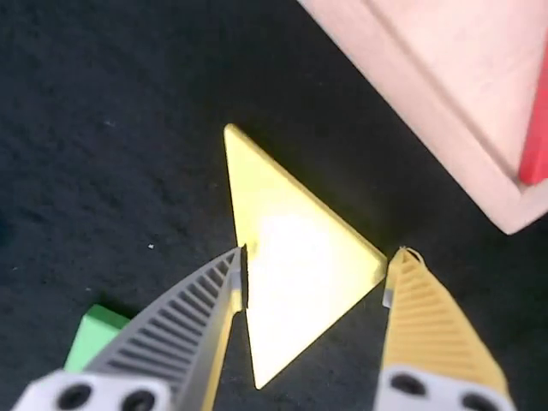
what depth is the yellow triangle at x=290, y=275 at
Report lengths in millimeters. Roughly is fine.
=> Around 123 millimeters
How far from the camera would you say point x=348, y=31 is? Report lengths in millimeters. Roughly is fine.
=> Around 107 millimeters
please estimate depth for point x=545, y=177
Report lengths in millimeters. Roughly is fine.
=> Around 110 millimeters
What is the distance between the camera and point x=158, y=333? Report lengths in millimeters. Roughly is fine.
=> Around 89 millimeters
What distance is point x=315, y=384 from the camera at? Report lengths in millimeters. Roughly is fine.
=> Around 152 millimeters
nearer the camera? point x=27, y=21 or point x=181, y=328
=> Point x=181, y=328
